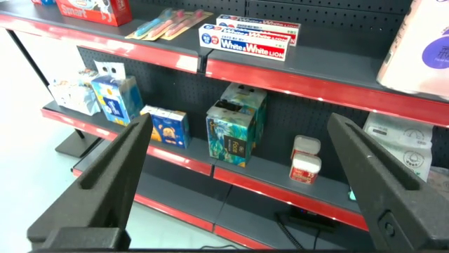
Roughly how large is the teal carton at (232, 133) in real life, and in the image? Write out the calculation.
True size ≈ 14.6 cm
Opposite edges: (207, 127), (253, 139)
Size in the image = sqrt((253 - 207)^2 + (139 - 127)^2) = 48 px
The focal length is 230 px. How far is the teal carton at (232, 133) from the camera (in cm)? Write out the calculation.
Distance = focal length * true size / size in the image = 230 * 14.6 / 48 = 70.0 cm
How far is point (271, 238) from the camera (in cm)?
92.7
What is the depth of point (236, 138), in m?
0.687
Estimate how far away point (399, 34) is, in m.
0.393
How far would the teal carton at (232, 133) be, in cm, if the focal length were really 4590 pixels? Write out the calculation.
Distance = focal length * true size / size in the image = 4590 * 14.6 / 48 = 1396.1 cm
